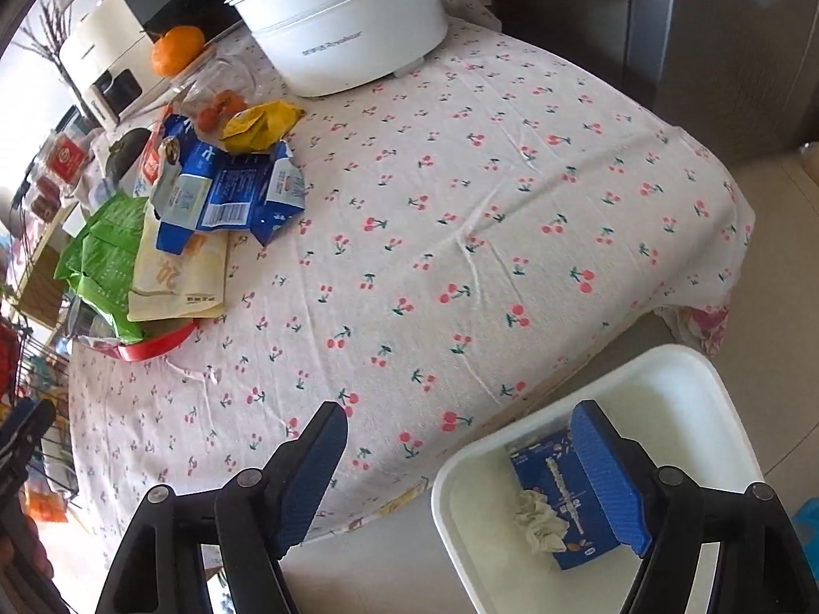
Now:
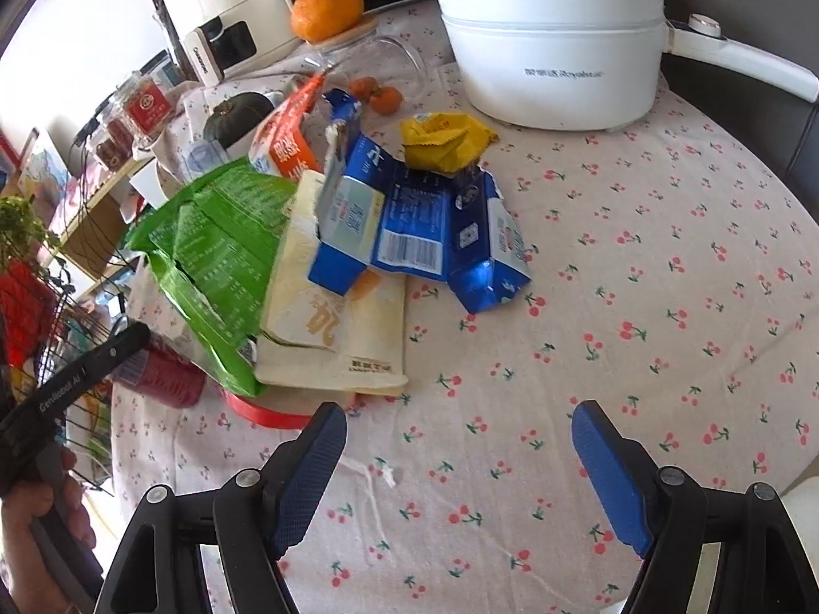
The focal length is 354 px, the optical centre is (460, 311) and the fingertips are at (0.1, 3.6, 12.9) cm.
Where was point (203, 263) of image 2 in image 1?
[100, 268]
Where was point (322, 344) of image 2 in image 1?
[167, 289]
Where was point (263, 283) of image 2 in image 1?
[133, 264]
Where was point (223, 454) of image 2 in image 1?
[132, 401]
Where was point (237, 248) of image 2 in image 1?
[119, 251]
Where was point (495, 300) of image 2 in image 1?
[269, 229]
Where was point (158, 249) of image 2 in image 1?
[73, 271]
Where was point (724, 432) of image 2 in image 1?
[464, 290]
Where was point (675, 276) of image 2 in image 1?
[422, 170]
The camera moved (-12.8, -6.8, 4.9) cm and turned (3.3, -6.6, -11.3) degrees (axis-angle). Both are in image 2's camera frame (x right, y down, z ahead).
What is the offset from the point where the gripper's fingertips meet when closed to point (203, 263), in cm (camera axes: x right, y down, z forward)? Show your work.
Match in image 1: (100, 268)
Lens distortion: too large to triangulate
Depth ≈ 17.1 cm
Right of the camera ≈ -15.5 cm
Down from the camera ≈ -2.9 cm
Offset = (right, down, depth) − fingertips = (-15.5, -2.9, 17.1) − (0.1, 3.6, 12.9) = (-15.6, -6.5, 4.2) cm
Between the fingers? no
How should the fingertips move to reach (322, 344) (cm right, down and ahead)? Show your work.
Match in image 1: (167, 289)
Lens distortion: too large to triangulate
Depth ≈ 19.5 cm
Right of the camera ≈ -8.0 cm
Down from the camera ≈ 1.9 cm
Offset = (right, down, depth) − fingertips = (-8.0, 1.9, 19.5) − (0.1, 3.6, 12.9) = (-8.1, -1.7, 6.6) cm
Between the fingers? no
